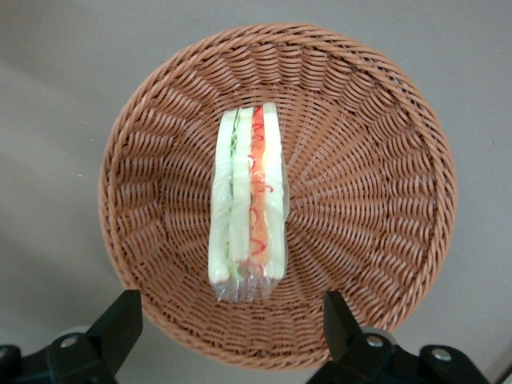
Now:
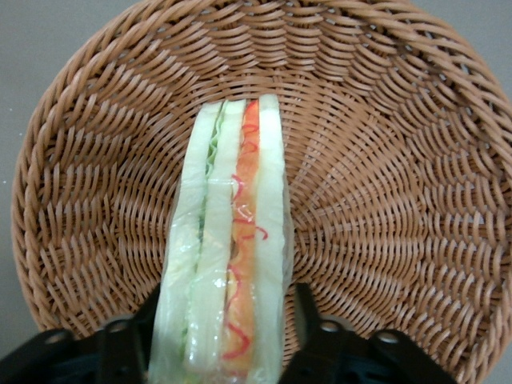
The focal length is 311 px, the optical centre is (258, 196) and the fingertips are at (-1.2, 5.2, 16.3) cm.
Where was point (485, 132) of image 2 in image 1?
[412, 120]
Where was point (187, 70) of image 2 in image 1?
[212, 89]
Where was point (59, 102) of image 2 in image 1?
[132, 115]
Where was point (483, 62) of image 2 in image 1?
[406, 76]
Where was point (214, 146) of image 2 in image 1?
[235, 138]
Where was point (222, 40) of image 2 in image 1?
[236, 68]
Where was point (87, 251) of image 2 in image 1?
[145, 220]
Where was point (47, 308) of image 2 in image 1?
[123, 257]
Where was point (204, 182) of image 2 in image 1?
[230, 160]
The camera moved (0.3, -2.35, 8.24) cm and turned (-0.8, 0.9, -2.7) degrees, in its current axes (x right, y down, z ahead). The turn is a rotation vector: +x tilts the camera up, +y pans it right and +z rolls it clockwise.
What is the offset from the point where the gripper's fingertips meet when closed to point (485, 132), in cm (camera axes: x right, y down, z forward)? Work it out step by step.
Same point in image 1: (412, 120)
Lens distortion: small
With the camera's turn undone = (412, 120) rotated by (0.8, -0.9, 2.7) degrees = (410, 123)
Parallax in x = 410 - 485 = -75 px
Pixels from centre = 410 - 258 = 152 px
Depth = (focal length · move right - pixels from centre · move ahead) / parallax = (311 · 0.3 - 152 · 8.24) / (-75) = (93.3 - 1252.48) / (-75) = -1159.18 / (-75) = 15.5 cm
Right of the camera = (x - centre x) · depth / focal length = (485 - 258) · 15.5 / 311 = 11.3 cm
Down from the camera = (y - centre y) · depth / focal length = (132 - 196) · 15.5 / 311 = -3.2 cm
From the fingertips = (right, down, depth) - fingertips = (11.3, -3.2, 15.5) - (-1.2, 5.2, 16.3) = (12.5, -8.4, -0.8) cm
If I closed now, would that point be between the fingertips? no
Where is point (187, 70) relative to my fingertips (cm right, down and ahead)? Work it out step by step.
Same point in image 1: (212, 89)
Lens distortion: small
With the camera's turn undone = (212, 89) rotated by (0.8, -0.9, 2.7) degrees = (212, 82)
Parallax in x = 212 - 187 = 25 px
Pixels from centre = 212 - 258 = -46 px
Depth = (focal length · move right - pixels from centre · move ahead) / parallax = (311 · 0.3 - (-46) · 8.24) / 25 = (93.3 - (-379.04)) / 25 = 472.34 / 25 = 18.9 cm
Right of the camera = (x - centre x) · depth / focal length = (187 - 258) · 18.9 / 311 = -4.3 cm
Down from the camera = (y - centre y) · depth / focal length = (70 - 196) · 18.9 / 311 = -7.7 cm
From the fingertips = (right, down, depth) - fingertips = (-4.3, -7.7, 18.9) - (-1.2, 5.2, 16.3) = (-3.1, -12.9, 2.6) cm
If I closed now, would that point be between the fingertips? no
